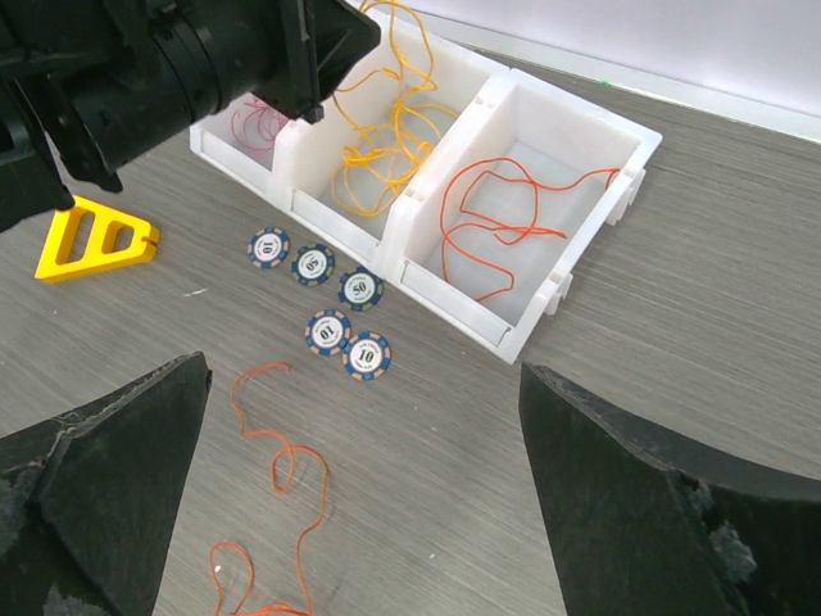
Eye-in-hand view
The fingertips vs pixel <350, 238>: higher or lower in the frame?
Lower.
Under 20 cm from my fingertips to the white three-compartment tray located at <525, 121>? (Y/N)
N.
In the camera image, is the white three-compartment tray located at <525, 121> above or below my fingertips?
Above.
